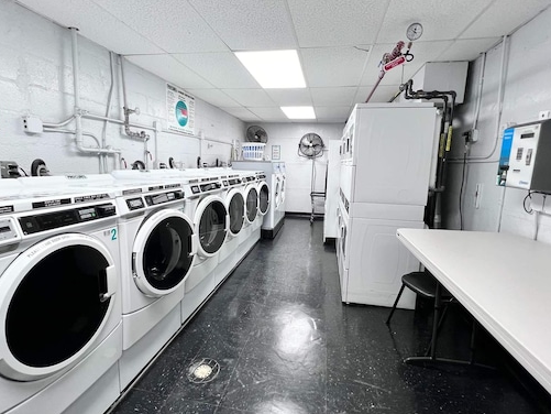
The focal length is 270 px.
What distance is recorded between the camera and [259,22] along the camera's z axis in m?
2.01

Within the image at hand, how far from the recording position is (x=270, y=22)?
2004 millimetres

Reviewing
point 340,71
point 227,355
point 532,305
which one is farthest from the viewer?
point 340,71

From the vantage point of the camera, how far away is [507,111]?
222 centimetres

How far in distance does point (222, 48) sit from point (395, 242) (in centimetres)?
236

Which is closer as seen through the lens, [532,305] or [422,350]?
[532,305]

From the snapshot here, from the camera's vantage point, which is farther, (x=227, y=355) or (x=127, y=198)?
(x=227, y=355)

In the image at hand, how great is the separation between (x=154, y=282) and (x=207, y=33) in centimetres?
195

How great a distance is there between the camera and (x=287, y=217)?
264 inches

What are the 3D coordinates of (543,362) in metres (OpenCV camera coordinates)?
(0.64, 0.37, 0.65)

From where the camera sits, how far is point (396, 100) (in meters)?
4.07

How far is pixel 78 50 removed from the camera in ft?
7.31

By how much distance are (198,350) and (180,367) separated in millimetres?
173

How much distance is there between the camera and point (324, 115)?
18.2ft

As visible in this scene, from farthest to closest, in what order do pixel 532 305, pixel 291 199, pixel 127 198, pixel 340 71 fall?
pixel 291 199
pixel 340 71
pixel 127 198
pixel 532 305

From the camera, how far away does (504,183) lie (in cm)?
193

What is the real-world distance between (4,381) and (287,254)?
10.6 feet

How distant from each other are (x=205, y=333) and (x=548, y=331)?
196 cm

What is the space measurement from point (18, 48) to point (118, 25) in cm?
67

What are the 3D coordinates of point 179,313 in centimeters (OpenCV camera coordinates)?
(-74, 82, 207)

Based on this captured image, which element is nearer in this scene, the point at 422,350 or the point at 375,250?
the point at 422,350

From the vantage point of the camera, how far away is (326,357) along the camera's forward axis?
6.12ft

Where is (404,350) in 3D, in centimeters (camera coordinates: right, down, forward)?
(93, 104, 195)
